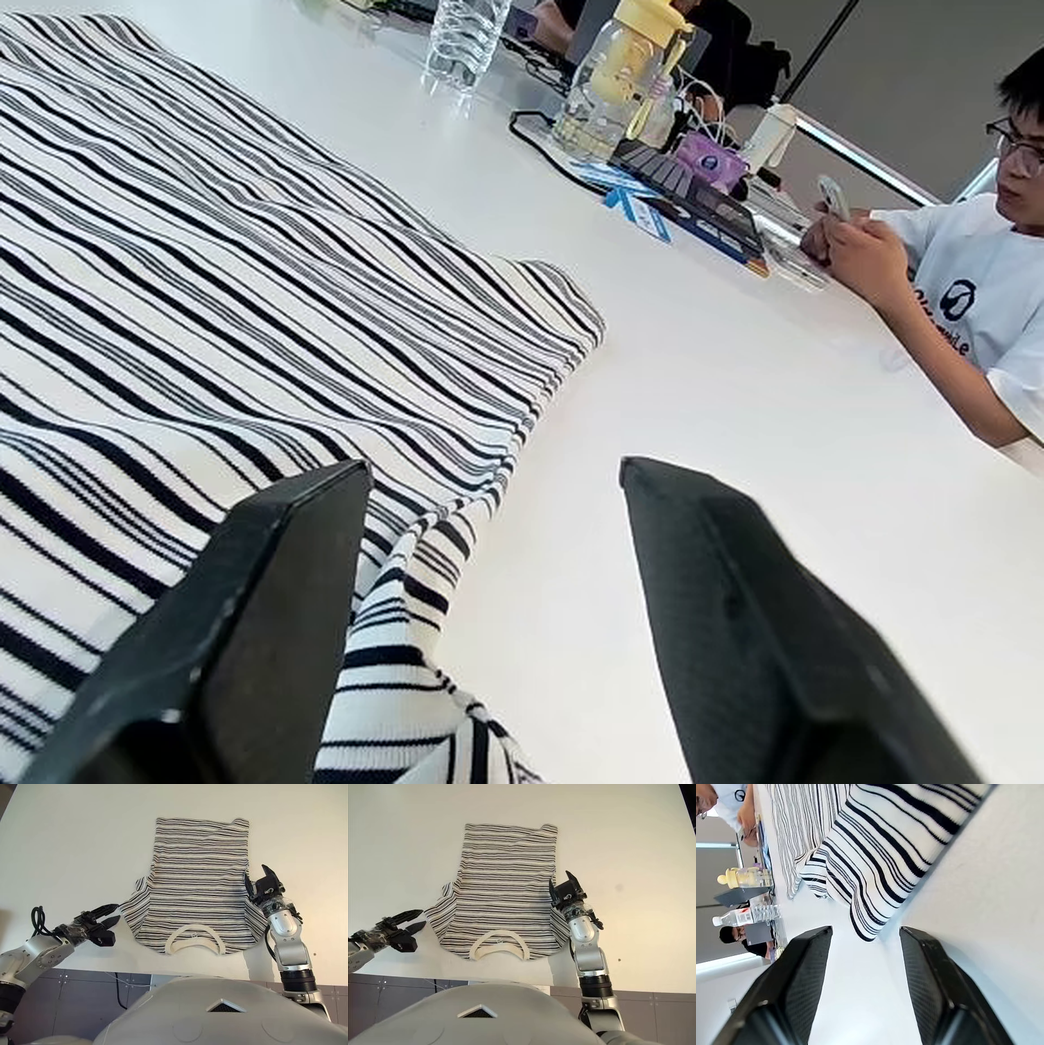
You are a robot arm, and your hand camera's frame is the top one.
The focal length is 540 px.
Of the point at (x=550, y=497) and the point at (x=122, y=618), the lower depth value goes to the point at (x=122, y=618).
In camera coordinates, the yellow-capped bottle at (x=621, y=60) has a depth of 63.7cm.
The depth of the point at (x=488, y=484) is 18.2cm.
The distance from the camera to the point at (x=494, y=452) comes out to 20.0cm.
Along the camera's viewing axis, the point at (x=290, y=361) is 19.0cm out.
Of the pair the point at (x=1005, y=299) and the point at (x=426, y=457), the one farther out is the point at (x=1005, y=299).
